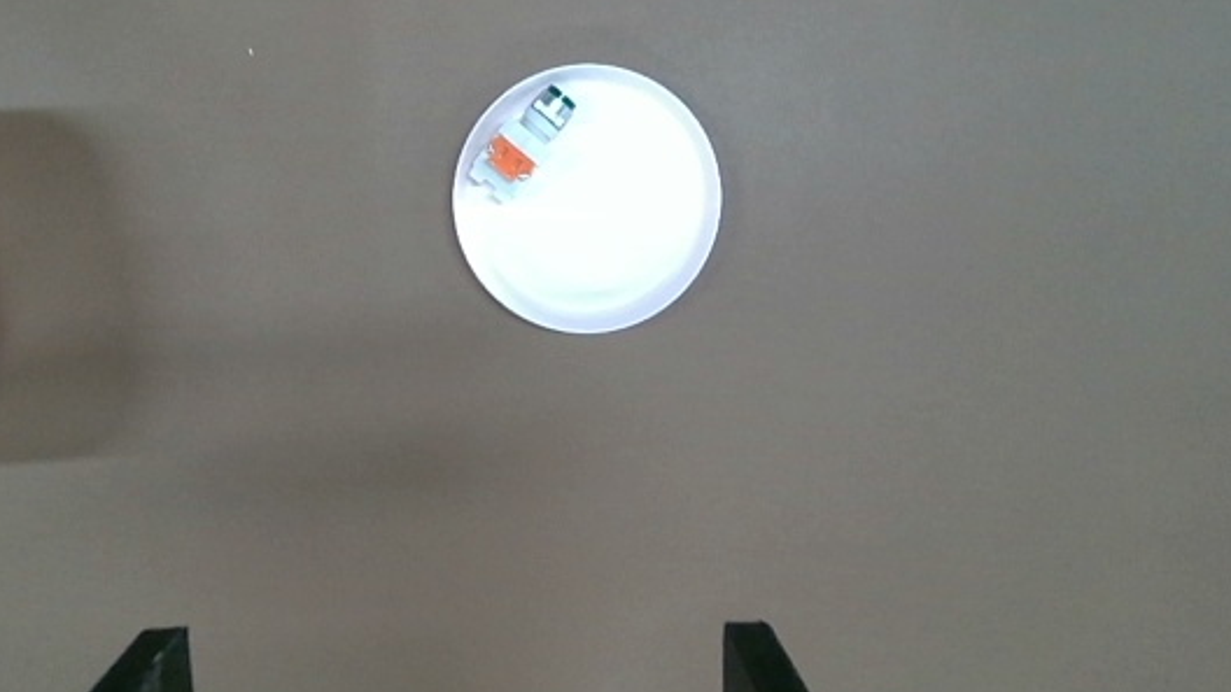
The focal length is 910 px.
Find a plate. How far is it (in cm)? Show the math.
Location: (602, 238)
Endpoints: (491, 293), (681, 104)
Apparent size = sqrt((681 - 491)^2 + (293 - 104)^2) = 268 px
True size ≈ 18.5 cm
Distance from the camera = focal length * true size / apparent size = 910 * 18.5 / 268 = 62.8 cm
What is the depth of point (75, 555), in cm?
68.6
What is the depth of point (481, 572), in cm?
67.7
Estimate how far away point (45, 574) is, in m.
0.69
